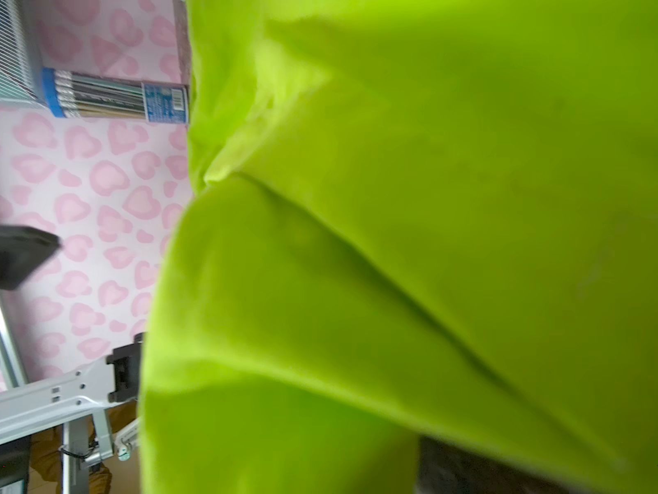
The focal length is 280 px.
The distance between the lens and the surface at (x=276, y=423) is 2.5 in.
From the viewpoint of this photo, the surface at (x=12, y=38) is 15.1 in away.
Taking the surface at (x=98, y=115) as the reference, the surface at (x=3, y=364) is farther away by 3.4 in.
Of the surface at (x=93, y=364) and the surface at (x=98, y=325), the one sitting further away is the surface at (x=98, y=325).
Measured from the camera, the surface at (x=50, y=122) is 19.9 in away.
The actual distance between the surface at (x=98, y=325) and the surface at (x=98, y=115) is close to 18.6 in.
